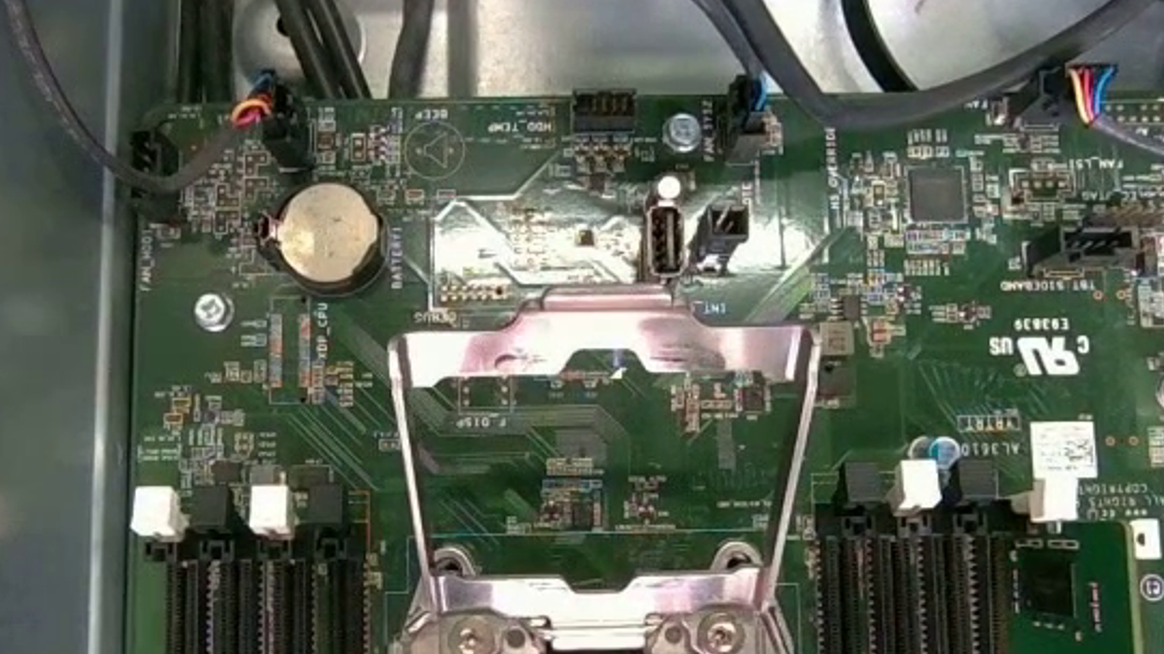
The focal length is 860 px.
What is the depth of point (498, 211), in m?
0.172
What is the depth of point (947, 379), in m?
0.170
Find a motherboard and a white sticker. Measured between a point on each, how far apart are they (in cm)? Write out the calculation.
Motherboard: at (1016, 573), depth ≈ 15.6 cm
White sticker: at (1063, 444), depth ≈ 16.9 cm
Gap across the image ≈ 2.9 cm
Depth gap = 16.9 - 15.6 = 1.3 cm
Total distance = sqrt(gap across the image^2 + depth gap^2) = sqrt(2.9^2 + 1.3^2) = 3.2 cm
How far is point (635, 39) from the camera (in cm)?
19.1
